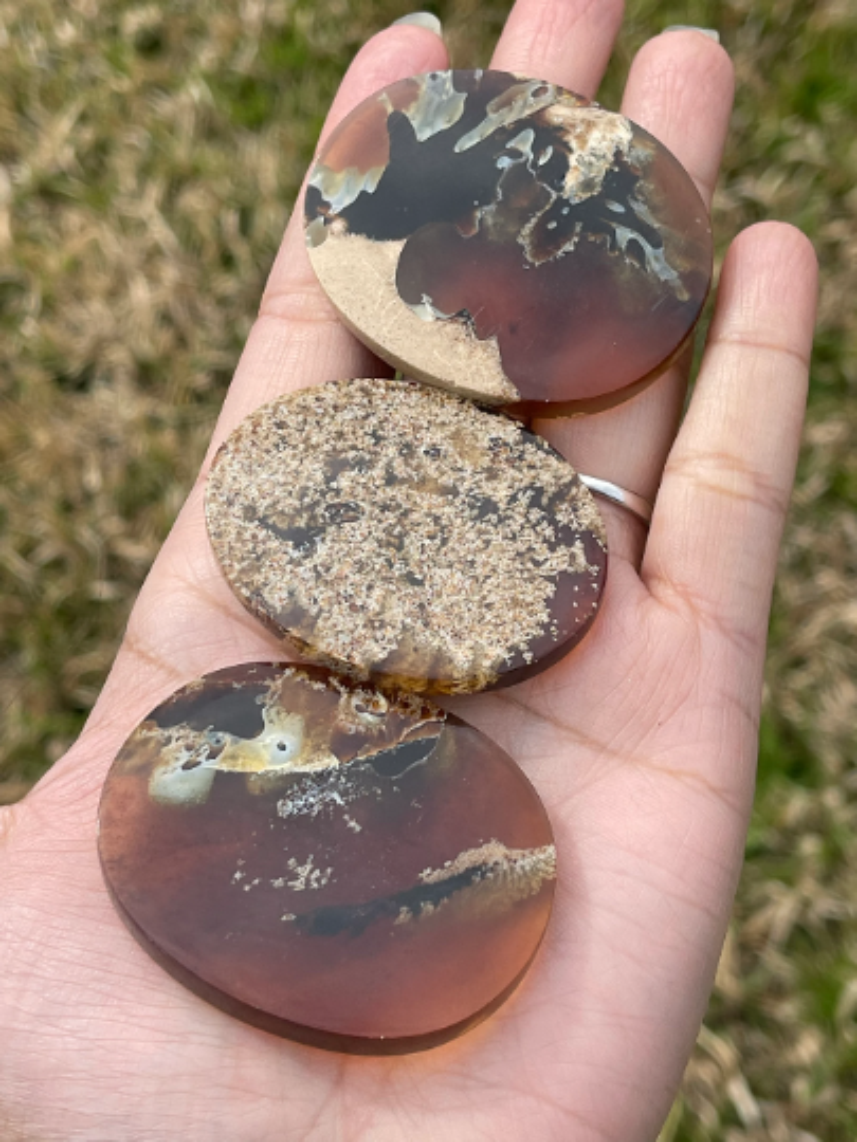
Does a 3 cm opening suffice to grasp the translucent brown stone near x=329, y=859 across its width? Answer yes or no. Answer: no
